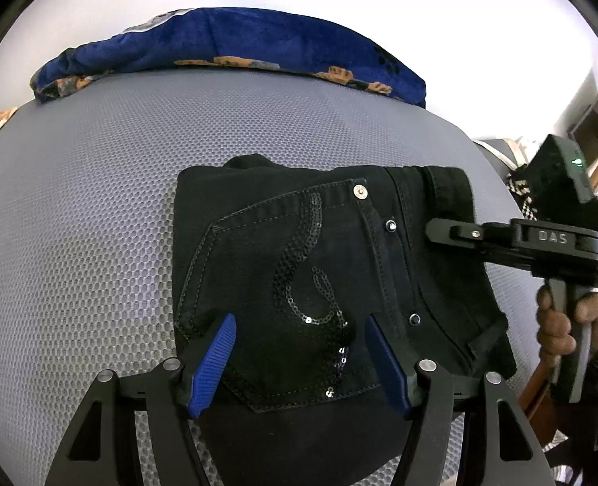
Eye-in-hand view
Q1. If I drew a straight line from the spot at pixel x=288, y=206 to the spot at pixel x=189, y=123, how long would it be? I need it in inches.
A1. Best guess: 6.9 inches.

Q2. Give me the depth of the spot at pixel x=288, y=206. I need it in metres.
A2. It's 0.133 metres away.

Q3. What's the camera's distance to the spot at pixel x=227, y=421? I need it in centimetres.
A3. That's 9.0 centimetres.

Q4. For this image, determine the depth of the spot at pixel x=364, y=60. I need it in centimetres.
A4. The spot at pixel x=364, y=60 sits about 34.6 centimetres away.

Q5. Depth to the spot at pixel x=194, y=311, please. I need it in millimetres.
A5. Estimated at 112 millimetres.

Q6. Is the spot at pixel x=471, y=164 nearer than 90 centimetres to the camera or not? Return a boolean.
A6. true

